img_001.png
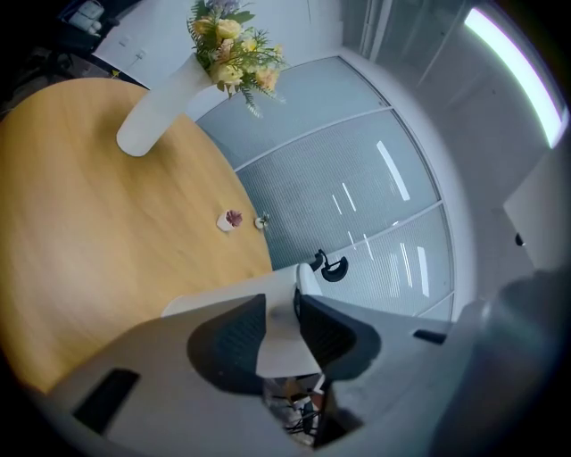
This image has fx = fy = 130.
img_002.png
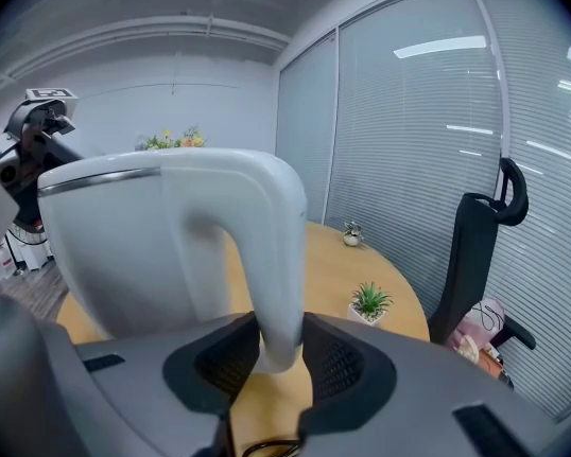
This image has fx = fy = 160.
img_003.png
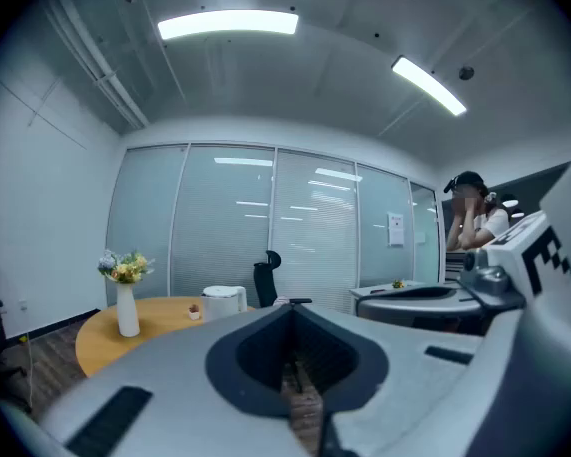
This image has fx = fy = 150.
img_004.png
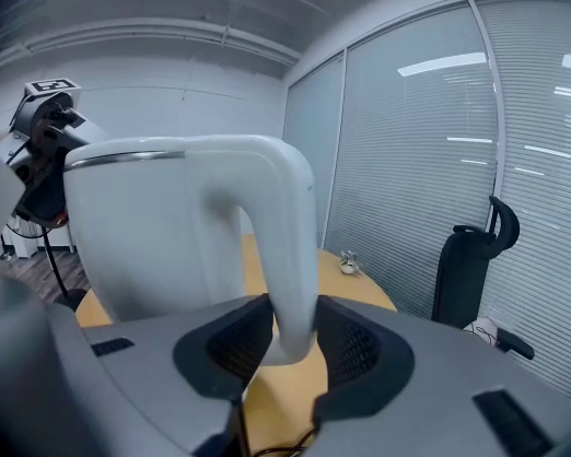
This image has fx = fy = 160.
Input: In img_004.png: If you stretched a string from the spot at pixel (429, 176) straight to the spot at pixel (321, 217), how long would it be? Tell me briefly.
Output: Somewhere around 90.9 cm.
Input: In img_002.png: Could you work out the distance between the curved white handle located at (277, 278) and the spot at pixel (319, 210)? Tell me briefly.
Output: Somewhere around 137.2 cm.
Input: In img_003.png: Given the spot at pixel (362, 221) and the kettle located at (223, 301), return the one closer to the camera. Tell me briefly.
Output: The kettle located at (223, 301) is the nearer one.
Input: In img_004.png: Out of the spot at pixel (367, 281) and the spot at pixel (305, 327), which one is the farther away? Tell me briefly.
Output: It would be the spot at pixel (367, 281).
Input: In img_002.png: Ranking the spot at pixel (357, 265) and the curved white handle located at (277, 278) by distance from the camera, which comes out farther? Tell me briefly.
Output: It's the spot at pixel (357, 265).
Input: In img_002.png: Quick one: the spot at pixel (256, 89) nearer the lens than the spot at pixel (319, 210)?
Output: no
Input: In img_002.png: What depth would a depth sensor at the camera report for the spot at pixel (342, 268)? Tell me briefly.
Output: It's about 44.5 cm away.
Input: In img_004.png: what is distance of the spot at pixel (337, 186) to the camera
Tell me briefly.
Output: Roughly 125.1 cm.
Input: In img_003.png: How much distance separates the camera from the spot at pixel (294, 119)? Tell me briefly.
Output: Its depth is about 183.2 cm.
